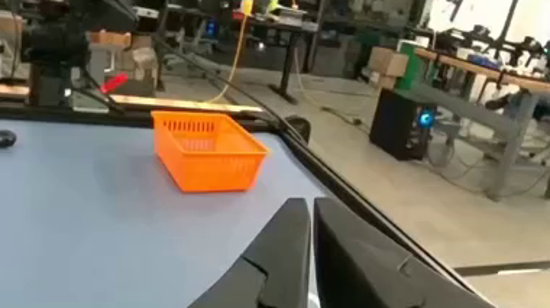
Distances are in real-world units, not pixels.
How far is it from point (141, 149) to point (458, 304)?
0.626 metres

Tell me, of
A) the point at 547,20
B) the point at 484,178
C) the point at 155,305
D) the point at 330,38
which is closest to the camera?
the point at 155,305

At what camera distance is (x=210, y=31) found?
4435mm

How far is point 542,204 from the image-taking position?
10.709ft

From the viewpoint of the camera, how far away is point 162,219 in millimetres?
481

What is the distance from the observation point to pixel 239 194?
0.571m

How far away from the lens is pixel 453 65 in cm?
354.4

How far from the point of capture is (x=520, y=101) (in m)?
3.070

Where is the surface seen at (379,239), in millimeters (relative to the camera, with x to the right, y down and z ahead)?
(18, 15, 82)

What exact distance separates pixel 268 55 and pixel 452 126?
217.4cm

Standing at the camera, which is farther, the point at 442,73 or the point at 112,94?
the point at 442,73

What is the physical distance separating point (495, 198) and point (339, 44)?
2.844m

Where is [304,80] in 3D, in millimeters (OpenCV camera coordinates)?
(353, -880, 5558)

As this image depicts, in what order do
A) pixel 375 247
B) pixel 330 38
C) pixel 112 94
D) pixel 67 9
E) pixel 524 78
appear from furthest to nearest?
pixel 330 38, pixel 524 78, pixel 112 94, pixel 67 9, pixel 375 247

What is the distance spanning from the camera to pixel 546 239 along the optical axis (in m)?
2.733

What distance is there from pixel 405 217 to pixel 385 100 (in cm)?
138.5

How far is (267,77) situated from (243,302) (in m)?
5.140

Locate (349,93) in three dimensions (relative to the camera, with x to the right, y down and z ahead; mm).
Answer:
(855, -700, 5368)

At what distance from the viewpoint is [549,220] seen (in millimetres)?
3000

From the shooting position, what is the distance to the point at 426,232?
99.88 inches

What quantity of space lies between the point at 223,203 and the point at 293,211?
1.491 ft

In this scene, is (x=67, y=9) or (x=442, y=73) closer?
(x=67, y=9)

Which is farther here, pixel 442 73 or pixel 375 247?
pixel 442 73
